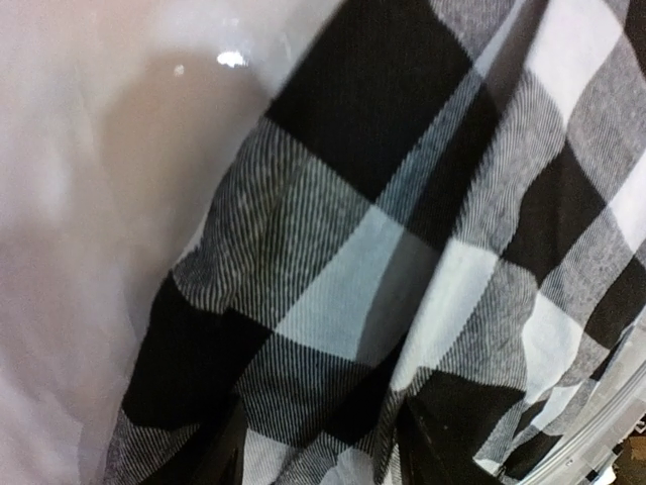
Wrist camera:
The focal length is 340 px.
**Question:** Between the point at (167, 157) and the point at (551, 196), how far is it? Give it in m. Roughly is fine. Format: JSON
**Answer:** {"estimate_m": 0.10}

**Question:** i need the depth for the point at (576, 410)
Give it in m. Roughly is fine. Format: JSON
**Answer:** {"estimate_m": 0.14}

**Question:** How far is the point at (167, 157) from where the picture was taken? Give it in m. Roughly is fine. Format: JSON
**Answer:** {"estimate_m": 0.07}

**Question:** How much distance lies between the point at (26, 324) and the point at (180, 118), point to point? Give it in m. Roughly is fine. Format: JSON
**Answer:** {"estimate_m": 0.07}

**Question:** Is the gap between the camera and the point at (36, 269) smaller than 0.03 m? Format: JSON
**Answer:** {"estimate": false}

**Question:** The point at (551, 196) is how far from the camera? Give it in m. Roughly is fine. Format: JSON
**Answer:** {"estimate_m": 0.08}

